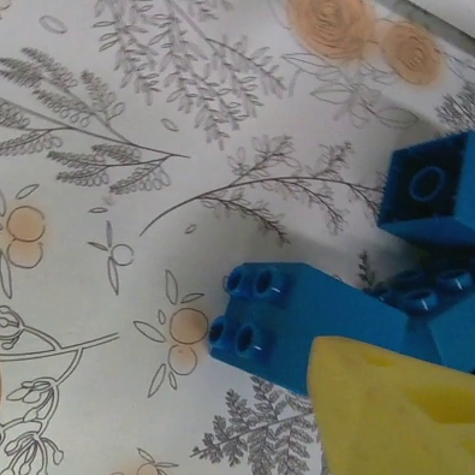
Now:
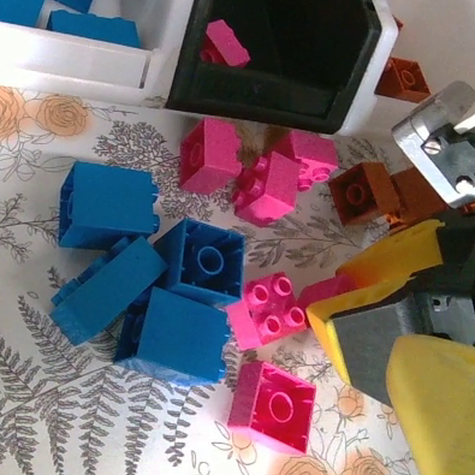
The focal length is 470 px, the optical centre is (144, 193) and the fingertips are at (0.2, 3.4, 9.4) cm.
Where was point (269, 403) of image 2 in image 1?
out of view
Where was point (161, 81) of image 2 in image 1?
out of view
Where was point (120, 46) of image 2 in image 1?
out of view
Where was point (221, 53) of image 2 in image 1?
out of view
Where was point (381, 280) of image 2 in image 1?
out of view
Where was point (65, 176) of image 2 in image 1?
[420, 139]
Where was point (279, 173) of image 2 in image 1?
out of view
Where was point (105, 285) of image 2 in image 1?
out of view
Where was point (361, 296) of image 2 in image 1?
out of view
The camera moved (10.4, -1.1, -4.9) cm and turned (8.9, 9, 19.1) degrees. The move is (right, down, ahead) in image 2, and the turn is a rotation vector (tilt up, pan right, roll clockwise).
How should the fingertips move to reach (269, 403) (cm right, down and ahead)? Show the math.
Same point in image 1: out of view, so can't triangulate
Depth by eye: about 21.3 cm
Right of the camera = (x - centre x) * depth / focal length = (269 - 144) * 21.3 / 470 = 5.7 cm
Down from the camera = (y - centre y) * depth / focal length = (403 - 193) * 21.3 / 470 = 9.5 cm
Offset = (right, down, depth) - fingertips = (5.7, 9.5, 21.3) - (0.2, 3.4, 9.4) = (5.5, 6.1, 11.9) cm
If I closed now, would that point be between the fingertips? no
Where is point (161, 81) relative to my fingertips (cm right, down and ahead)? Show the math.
Same point in image 1: out of view, so can't triangulate
Depth by eye: about 24.5 cm
Right of the camera = (x - centre x) * depth / focal length = (161 - 144) * 24.5 / 470 = 0.9 cm
Down from the camera = (y - centre y) * depth / focal length = (81 - 193) * 24.5 / 470 = -5.8 cm
Offset = (right, down, depth) - fingertips = (0.9, -5.8, 24.5) - (0.2, 3.4, 9.4) = (0.7, -9.2, 15.1) cm
If I closed now, would that point be between the fingertips? no
